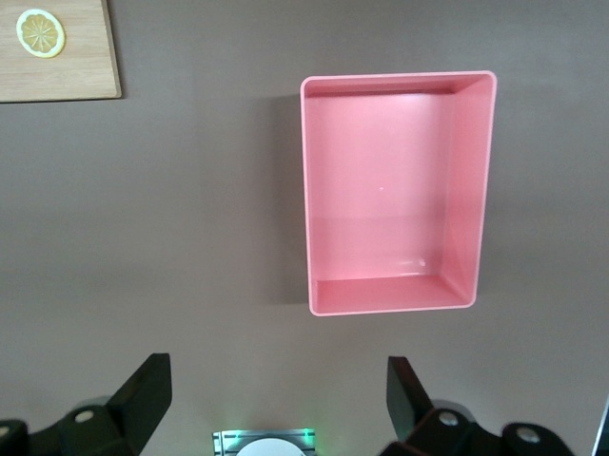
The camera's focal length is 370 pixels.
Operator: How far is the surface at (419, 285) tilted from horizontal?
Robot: 88°
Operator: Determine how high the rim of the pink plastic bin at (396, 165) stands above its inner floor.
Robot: 10 cm
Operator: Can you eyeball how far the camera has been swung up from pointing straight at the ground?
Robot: 16°
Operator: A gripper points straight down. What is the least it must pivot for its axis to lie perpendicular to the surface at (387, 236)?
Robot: 0°
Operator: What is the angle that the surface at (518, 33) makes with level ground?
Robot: 0°
